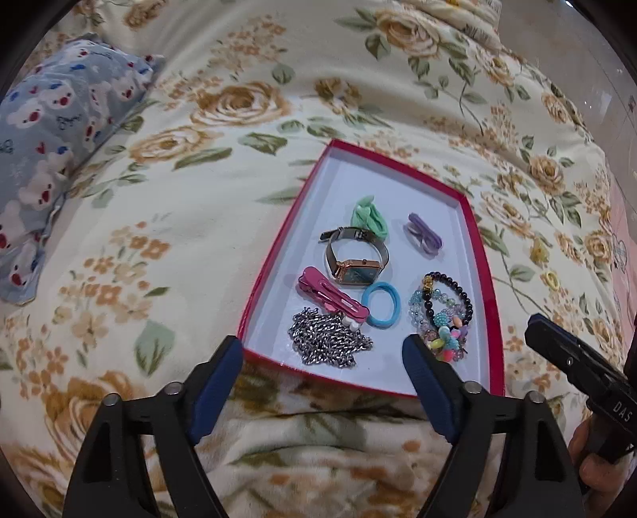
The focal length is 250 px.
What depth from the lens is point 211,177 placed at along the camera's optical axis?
0.886 feet

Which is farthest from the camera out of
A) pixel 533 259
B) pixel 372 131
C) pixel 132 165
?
pixel 372 131

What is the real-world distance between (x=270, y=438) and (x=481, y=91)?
75.3 cm

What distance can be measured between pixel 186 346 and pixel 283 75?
0.475m

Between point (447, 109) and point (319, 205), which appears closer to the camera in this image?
point (319, 205)

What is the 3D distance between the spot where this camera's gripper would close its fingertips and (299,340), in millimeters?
40

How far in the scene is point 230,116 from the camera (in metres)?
0.356

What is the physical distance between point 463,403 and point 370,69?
0.551 metres

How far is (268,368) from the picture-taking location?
151 mm

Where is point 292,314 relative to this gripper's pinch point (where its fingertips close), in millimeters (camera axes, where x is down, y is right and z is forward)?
(-4, -22, 47)

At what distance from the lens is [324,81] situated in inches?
14.70

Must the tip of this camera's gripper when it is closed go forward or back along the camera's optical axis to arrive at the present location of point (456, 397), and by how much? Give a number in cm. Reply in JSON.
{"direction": "back", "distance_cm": 6.5}

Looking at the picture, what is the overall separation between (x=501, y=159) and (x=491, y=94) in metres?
0.185

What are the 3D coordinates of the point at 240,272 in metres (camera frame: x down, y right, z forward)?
(-0.001, -0.069, 0.199)

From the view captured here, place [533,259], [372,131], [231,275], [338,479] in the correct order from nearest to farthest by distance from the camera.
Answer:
[338,479] < [231,275] < [533,259] < [372,131]

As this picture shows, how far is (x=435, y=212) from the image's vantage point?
30.1 cm

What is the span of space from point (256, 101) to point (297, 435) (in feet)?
1.651

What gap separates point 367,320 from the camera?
0.618ft

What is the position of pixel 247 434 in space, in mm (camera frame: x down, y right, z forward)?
(115, -54, 142)

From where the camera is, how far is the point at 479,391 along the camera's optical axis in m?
0.064

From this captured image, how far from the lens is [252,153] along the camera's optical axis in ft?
1.034

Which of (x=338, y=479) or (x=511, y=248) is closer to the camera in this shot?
(x=338, y=479)

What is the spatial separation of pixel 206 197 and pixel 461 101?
1.923 feet

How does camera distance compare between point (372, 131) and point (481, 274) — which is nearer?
point (481, 274)

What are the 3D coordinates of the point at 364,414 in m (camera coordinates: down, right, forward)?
(0.104, 0.031, 0.157)

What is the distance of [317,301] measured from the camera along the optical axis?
186 millimetres

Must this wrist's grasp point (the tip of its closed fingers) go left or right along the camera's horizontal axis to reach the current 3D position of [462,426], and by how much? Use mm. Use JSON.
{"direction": "right", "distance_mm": 43}
